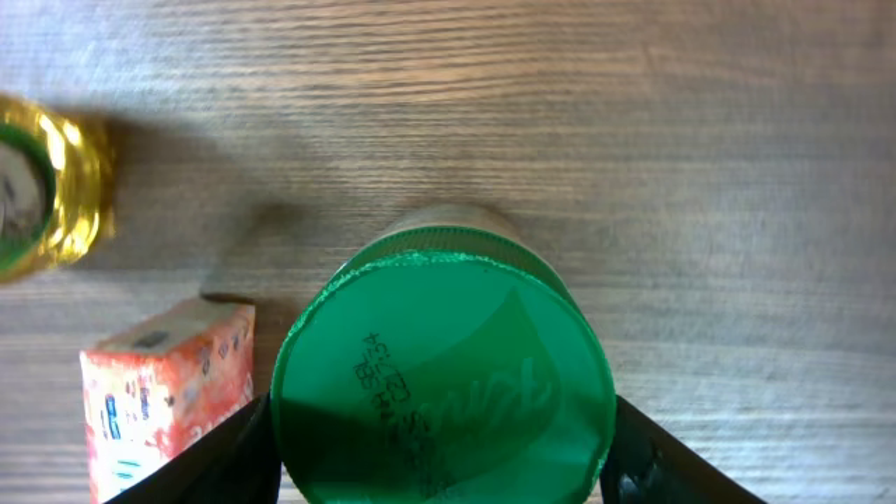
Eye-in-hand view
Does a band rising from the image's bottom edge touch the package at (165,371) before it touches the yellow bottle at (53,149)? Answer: yes
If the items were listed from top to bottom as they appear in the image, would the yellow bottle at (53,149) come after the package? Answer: no
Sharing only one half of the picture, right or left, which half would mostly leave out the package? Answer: right
